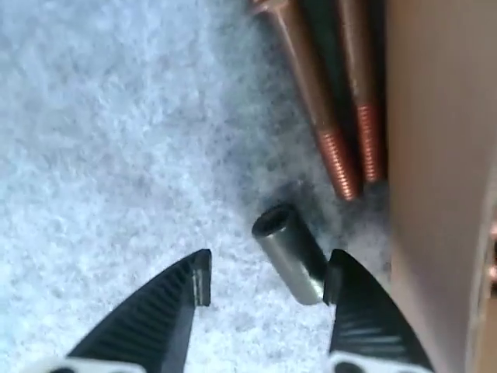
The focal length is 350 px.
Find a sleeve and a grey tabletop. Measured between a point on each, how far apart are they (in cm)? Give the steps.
Sleeve: pixel (289, 252), depth ≈ 11.9 cm
Grey tabletop: pixel (93, 155), depth ≈ 12.5 cm
Gap in the image plane ≈ 7.6 cm
Depth gap = 12.5 − 11.9 = 0.6 cm
Total distance = √(gap in the image plane² + depth gap²) = √(7.6² + 0.6²) = 7.6 cm
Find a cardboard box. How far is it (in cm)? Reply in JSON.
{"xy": [435, 155], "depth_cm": 7.2}
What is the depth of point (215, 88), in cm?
11.2
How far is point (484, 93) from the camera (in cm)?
5.1
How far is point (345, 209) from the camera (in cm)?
12.9
